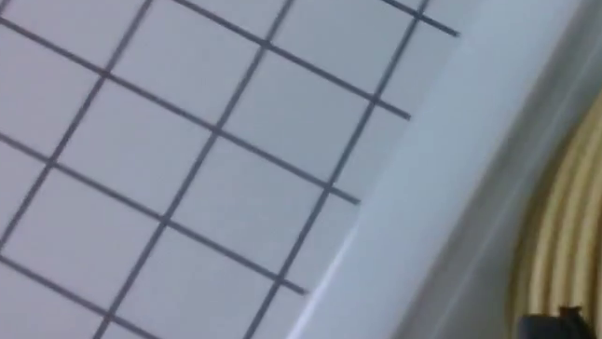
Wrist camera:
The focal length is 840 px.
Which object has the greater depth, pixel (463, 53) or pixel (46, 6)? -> I'd go with pixel (46, 6).
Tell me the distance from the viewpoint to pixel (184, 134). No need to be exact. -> Estimated at 0.32m.
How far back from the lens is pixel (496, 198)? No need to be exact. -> Its depth is about 0.20m.
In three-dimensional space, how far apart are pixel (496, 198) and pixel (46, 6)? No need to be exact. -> Estimated: 0.21m.
